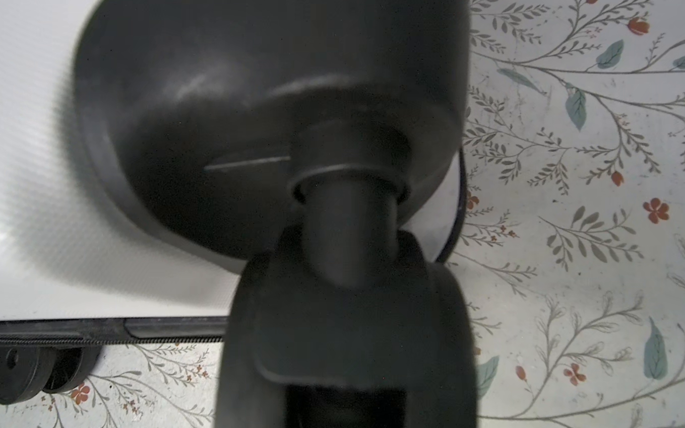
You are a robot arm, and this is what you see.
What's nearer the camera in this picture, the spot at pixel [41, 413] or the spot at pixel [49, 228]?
The spot at pixel [49, 228].

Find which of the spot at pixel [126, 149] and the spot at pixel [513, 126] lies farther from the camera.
The spot at pixel [513, 126].

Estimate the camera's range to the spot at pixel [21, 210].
7.3 centimeters.

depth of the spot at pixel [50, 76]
7.0 centimeters.

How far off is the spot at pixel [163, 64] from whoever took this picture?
5.9 centimeters.

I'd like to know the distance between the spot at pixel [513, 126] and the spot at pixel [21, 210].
29.8 centimeters.

